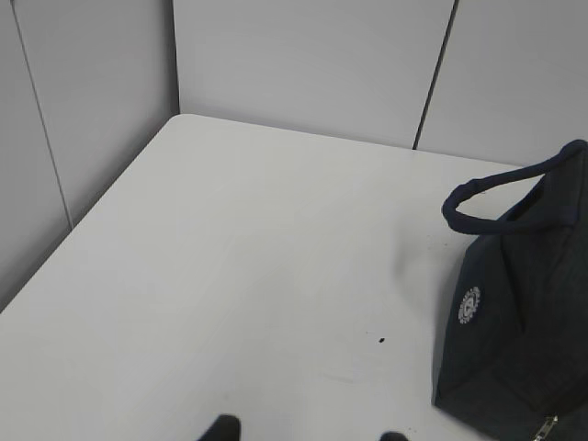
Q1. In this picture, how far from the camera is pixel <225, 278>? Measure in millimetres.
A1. 508

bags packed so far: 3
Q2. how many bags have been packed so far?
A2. 3 bags have been packed so far.

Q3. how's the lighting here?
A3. Fairly even, with soft shadows

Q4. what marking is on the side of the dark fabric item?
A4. It has a small round, light-coloured emblem on it.

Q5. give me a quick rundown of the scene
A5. A mostly empty white surface is bordered by pale panels at the left and back. A dark fabric item with a looped strap, likely a bag, sits at the right edge. Two dark tips, probably the gripper's, poke in at the bottom.

